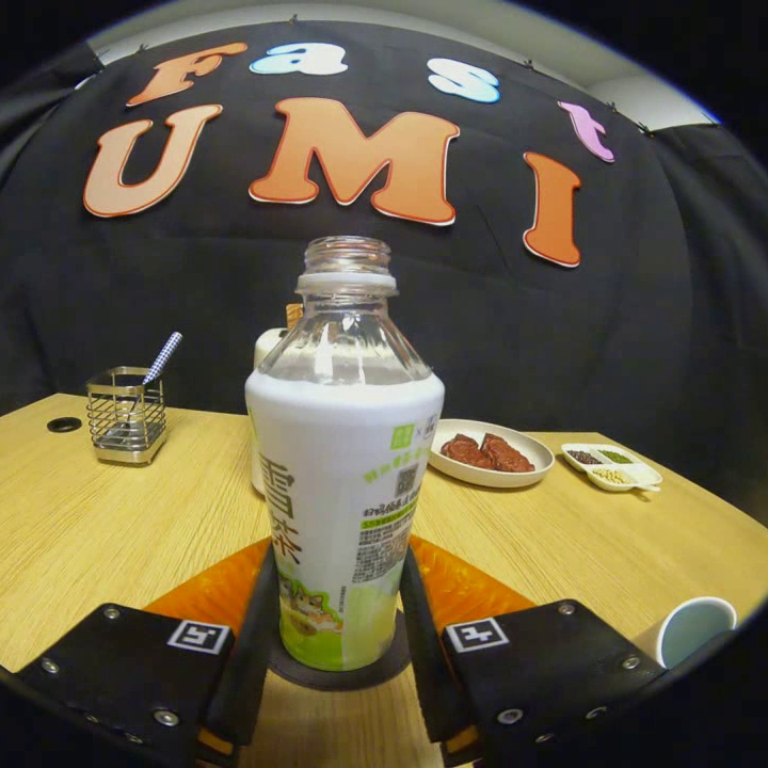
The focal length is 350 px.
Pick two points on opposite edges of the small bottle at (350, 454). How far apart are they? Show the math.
Real size ≈ 4.8 cm
Edges: (256, 434), (425, 471)
Size in the image = √((425 − 256)² + (471 − 434)²) = 173 px
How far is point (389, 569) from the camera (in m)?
0.106
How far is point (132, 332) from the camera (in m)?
0.521
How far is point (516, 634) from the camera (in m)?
0.060
